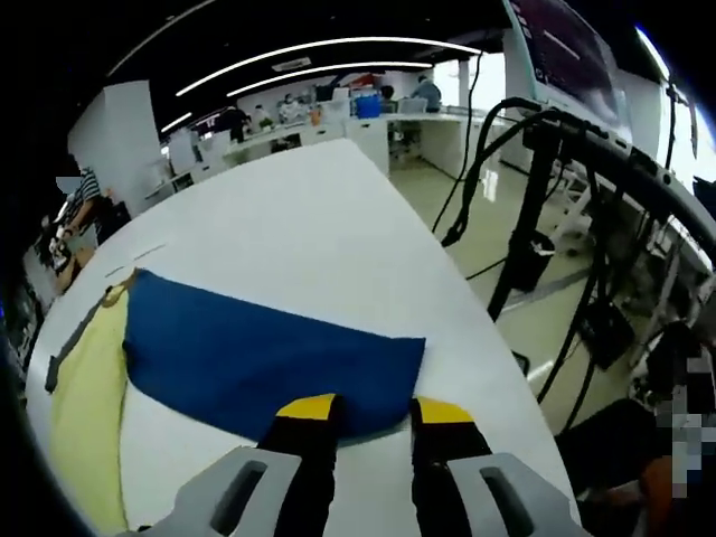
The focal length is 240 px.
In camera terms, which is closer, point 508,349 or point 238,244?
point 508,349

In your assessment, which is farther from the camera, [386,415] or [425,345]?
[425,345]

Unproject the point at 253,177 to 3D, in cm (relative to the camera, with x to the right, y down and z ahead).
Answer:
(-32.2, -30.5, 54.6)

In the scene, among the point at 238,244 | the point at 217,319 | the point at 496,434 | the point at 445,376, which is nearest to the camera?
the point at 496,434

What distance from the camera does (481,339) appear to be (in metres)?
0.14

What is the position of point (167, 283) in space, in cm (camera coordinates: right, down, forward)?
(-27.2, -0.6, 23.1)

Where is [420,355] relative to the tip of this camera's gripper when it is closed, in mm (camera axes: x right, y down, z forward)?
(19, -14, 11)

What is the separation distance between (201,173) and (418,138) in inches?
110.95

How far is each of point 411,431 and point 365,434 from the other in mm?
24

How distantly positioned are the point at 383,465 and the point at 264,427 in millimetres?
71

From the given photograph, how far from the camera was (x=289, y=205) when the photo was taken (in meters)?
0.34

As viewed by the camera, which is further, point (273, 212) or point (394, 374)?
point (273, 212)

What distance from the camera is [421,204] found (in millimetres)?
2001

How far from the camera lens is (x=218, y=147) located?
1658 mm

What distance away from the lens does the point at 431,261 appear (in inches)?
8.18

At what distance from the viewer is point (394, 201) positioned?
306 mm

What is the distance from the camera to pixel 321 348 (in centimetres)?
15.0

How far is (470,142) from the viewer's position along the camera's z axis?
2.02 metres

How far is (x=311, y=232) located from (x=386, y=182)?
6.90 inches

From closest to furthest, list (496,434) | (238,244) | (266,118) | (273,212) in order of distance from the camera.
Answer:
(496,434) < (238,244) < (273,212) < (266,118)

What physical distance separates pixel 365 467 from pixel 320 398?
0.147 feet

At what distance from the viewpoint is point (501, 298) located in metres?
0.42

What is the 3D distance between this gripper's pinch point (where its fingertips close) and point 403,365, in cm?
1.4

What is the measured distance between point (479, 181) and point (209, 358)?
9.933 feet

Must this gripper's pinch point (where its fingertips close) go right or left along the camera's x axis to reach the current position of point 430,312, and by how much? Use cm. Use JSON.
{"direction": "right", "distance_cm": 3.2}

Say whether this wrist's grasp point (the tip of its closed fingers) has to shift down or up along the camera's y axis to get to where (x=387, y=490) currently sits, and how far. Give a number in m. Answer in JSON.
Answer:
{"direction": "down", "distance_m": 0.045}

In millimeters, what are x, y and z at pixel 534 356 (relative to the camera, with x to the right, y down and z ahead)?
(730, 306, 843)
